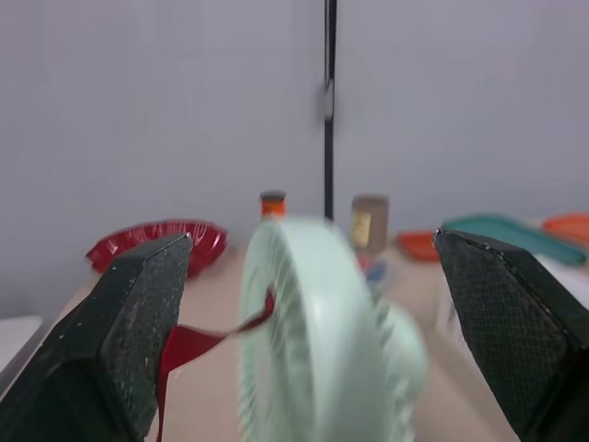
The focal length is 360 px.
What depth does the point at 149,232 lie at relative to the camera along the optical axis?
75.5cm

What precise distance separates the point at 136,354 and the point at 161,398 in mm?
18

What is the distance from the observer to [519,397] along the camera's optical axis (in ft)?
0.221

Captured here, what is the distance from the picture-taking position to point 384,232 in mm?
679

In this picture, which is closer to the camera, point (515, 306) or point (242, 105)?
point (515, 306)

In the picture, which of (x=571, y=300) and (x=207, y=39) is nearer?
(x=571, y=300)

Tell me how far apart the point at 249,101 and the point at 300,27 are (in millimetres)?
195

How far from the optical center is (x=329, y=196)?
0.885 m

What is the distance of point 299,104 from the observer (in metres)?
0.826

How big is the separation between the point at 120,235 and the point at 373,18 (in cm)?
71.2

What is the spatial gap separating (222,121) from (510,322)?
810mm

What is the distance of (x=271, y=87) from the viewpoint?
0.811m

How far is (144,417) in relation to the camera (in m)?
0.068

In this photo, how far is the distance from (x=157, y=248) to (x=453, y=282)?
7.3 centimetres

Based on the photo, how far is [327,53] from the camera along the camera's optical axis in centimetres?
79.5

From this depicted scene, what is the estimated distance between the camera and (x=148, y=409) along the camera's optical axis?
0.070m

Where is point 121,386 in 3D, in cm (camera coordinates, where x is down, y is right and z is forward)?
(2.8, -2.9, 6.1)

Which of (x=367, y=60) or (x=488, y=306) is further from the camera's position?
(x=367, y=60)

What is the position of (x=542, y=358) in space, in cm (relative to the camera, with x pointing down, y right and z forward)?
(2.4, 4.3, 6.2)

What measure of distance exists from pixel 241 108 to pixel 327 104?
0.637 feet

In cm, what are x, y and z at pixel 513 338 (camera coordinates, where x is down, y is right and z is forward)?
(2.3, 4.2, 6.9)
